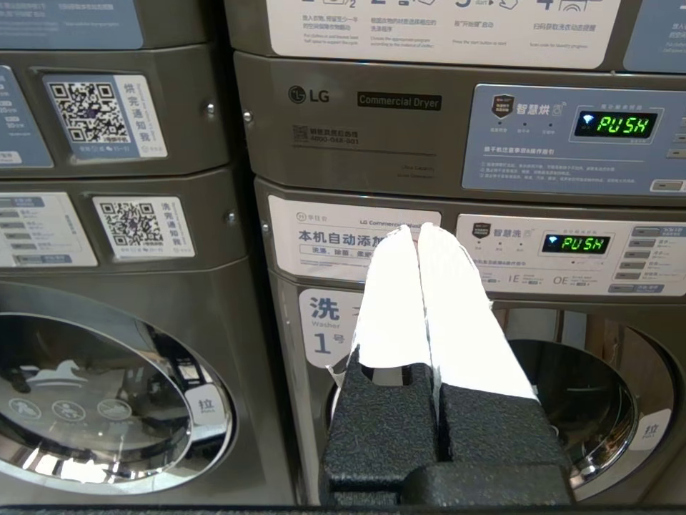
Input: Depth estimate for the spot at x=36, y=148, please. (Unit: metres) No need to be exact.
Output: roughly 0.51m
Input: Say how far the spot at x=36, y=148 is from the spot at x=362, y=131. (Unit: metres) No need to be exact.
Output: roughly 0.34m
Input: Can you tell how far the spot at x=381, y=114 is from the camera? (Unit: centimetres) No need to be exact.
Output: roughly 43cm
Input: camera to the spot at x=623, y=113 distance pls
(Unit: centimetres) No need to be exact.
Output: roughly 40cm
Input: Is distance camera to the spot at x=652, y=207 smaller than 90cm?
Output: yes
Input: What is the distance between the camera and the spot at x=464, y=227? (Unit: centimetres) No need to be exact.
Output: roughly 49cm
